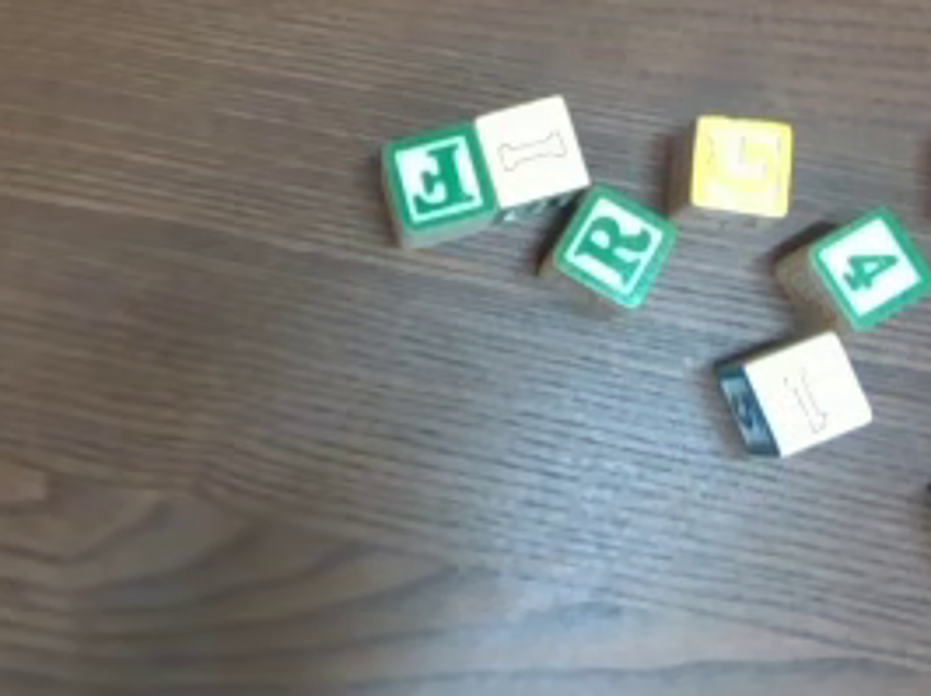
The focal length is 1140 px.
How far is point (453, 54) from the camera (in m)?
0.396
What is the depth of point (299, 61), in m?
0.396
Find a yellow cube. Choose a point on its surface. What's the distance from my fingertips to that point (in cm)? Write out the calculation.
Where the fingertips would meet: pixel (337, 639), depth ≈ 9.5 cm
Yellow cube: pixel (733, 162), depth ≈ 35.6 cm
Ahead = object depth - fingertip depth = 35.6 - 9.5 = 26.1 cm
Right of the fingertips ≈ 12.1 cm
Down from the fingertips ≈ -5.7 cm
Straight-line distance = sqrt(ahead^2 + right^2 + down^2) = sqrt(26.1^2 + 12.1^2 + (-5.7)^2) = 29.3 cm
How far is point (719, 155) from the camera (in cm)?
35.6
